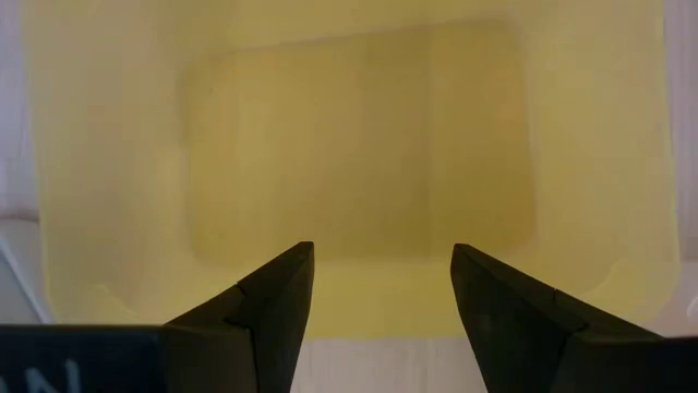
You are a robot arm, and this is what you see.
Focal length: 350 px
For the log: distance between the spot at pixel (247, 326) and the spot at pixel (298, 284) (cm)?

Approximately 2.8cm.

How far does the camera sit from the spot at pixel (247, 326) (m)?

Approximately 0.060m.

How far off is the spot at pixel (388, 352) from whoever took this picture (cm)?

Roughly 16.9cm.

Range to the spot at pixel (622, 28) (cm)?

15.6cm, roughly.

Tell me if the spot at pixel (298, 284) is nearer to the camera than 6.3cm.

No.

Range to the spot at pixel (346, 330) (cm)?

Roughly 17.1cm from the viewpoint.

